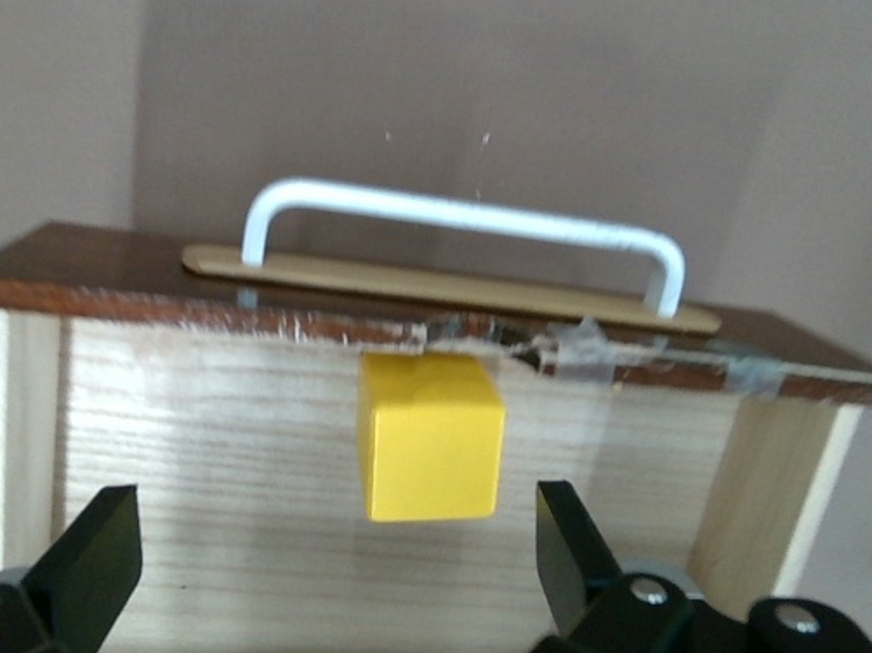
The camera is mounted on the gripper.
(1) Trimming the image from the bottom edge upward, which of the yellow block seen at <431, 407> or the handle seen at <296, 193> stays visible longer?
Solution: the handle
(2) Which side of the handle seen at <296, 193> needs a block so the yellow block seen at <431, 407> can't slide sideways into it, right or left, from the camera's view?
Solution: right
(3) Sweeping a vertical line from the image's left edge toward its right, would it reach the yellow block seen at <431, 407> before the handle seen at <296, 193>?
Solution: no
